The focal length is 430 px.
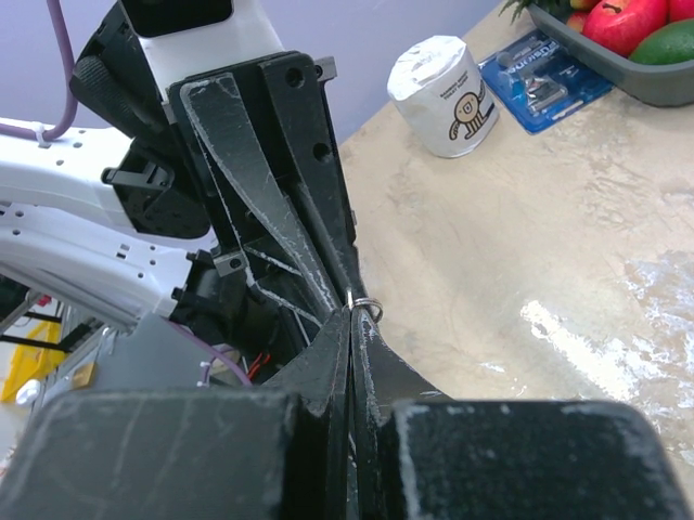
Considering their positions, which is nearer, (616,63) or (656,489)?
(656,489)

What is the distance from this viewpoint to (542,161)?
478 mm

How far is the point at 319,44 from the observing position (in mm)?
656

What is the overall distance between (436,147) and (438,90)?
0.09 metres

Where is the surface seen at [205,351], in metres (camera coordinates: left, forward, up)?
(0.218, 0.617, -0.123)

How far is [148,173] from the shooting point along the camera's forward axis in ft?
0.95

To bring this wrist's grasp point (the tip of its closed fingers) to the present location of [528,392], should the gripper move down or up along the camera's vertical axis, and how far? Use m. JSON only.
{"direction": "down", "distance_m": 0.089}

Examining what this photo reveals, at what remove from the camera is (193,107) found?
0.17 metres

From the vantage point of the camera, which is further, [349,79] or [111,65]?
[349,79]

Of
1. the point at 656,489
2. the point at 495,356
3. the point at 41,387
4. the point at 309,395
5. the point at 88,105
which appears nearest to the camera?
the point at 656,489

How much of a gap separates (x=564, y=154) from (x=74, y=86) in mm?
452

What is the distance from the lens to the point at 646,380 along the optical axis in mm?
316

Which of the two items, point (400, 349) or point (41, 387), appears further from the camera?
point (41, 387)

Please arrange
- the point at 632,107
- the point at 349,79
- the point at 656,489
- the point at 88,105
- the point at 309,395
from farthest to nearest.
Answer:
the point at 349,79
the point at 632,107
the point at 88,105
the point at 309,395
the point at 656,489

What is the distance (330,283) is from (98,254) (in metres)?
0.34

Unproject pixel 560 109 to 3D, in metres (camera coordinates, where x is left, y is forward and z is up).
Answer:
(-0.242, 0.501, 0.186)

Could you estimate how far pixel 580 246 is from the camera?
40.0 cm

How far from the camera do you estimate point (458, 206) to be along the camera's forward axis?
0.51m

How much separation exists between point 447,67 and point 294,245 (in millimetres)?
396

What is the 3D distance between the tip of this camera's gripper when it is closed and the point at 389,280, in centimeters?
36.3

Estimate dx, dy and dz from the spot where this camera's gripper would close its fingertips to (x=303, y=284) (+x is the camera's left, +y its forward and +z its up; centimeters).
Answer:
(2.2, 4.1, 1.0)

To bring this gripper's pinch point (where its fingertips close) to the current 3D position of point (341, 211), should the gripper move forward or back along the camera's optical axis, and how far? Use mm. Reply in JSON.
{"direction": "forward", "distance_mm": 25}

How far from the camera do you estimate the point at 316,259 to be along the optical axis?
0.17 m

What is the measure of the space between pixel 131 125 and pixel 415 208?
36.7 centimetres

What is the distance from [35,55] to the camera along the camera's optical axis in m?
0.54

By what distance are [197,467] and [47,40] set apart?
27.67 inches

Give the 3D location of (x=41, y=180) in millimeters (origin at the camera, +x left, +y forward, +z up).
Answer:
(227, 304, 62)
